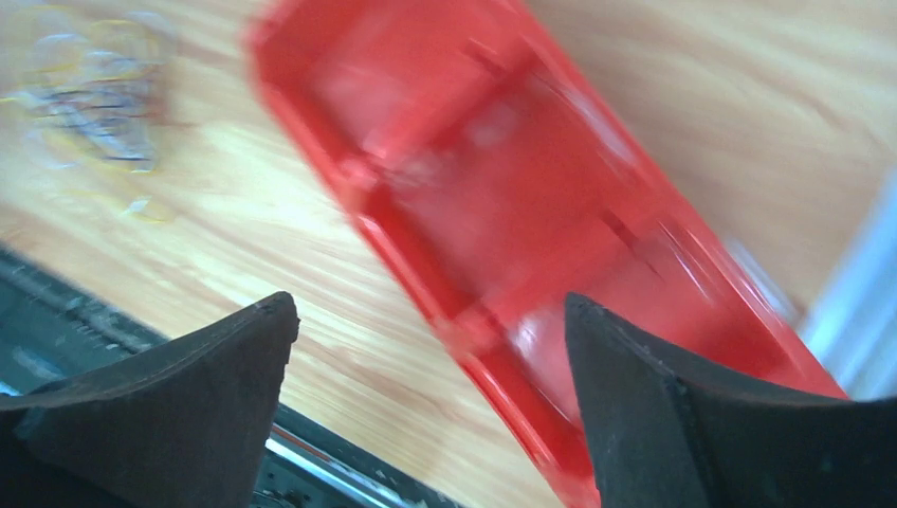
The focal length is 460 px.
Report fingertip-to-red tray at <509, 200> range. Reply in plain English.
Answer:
I estimate 20.1 centimeters.
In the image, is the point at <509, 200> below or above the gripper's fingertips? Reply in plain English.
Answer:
In the image, the point at <509, 200> is above the gripper's fingertips.
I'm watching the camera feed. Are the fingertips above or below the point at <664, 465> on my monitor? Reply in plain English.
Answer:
In the photo, the fingertips are above the point at <664, 465>.
